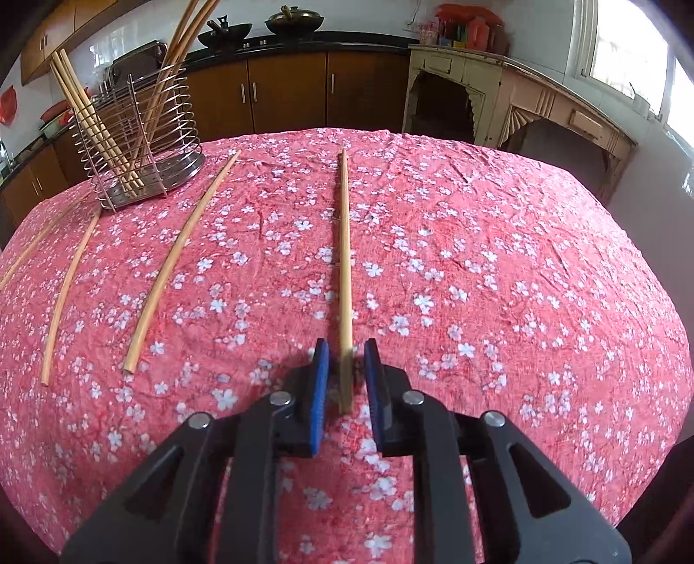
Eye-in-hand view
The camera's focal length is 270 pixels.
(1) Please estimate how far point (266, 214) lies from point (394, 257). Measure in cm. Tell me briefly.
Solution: The real-world distance between point (266, 214) and point (394, 257) is approximately 10.2 centimetres.
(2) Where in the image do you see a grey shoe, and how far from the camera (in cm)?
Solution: The camera can't see the grey shoe from here.
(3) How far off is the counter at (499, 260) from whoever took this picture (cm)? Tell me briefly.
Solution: The depth of the counter at (499, 260) is 17.7 centimetres.
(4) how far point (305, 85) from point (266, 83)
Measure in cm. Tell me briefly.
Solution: The distance separating point (305, 85) and point (266, 83) is roughly 18.6 centimetres.
